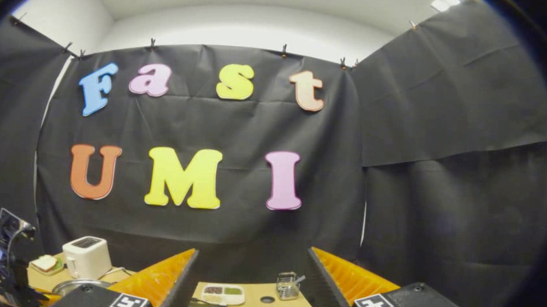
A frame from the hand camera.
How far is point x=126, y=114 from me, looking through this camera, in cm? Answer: 87.8
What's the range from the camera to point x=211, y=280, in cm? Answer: 78.3
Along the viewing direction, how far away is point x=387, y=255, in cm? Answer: 71.4
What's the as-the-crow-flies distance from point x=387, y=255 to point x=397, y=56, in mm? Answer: 1120
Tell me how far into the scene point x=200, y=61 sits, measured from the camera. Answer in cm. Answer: 109.2
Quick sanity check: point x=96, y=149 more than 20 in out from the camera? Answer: yes
